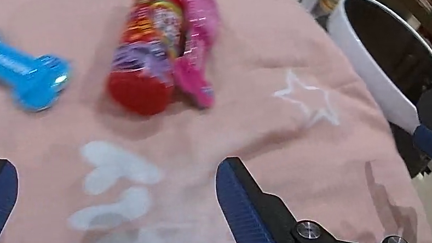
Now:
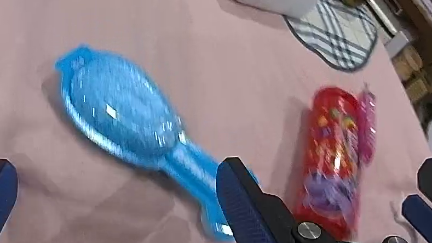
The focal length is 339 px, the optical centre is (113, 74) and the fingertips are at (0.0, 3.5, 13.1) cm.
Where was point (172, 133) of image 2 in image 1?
out of view
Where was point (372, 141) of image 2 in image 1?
[200, 19]
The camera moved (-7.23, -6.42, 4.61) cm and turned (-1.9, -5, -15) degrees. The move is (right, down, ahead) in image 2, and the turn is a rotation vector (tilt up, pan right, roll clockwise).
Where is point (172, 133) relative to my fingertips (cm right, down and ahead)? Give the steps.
Same point in image 1: out of view, so can't triangulate
Estimated depth: about 13.6 cm
Right of the camera = (x - centre x) * depth / focal length = (172 - 113) * 13.6 / 339 = 2.4 cm
Down from the camera = (y - centre y) * depth / focal length = (133 - 74) * 13.6 / 339 = 2.4 cm
Offset = (right, down, depth) - fingertips = (2.4, 2.4, 13.6) - (0.0, 3.5, 13.1) = (2.4, -1.1, 0.5) cm
Between the fingers? maybe
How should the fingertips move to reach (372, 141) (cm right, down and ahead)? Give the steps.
Same point in image 1: (200, 19)
Lens distortion: too large to triangulate
Estimated depth: about 15.5 cm
Right of the camera: about 15.5 cm
Down from the camera: about 4.0 cm
Offset = (right, down, depth) - fingertips = (15.5, 4.0, 15.5) - (0.0, 3.5, 13.1) = (15.5, 0.5, 2.4) cm
Between the fingers? no
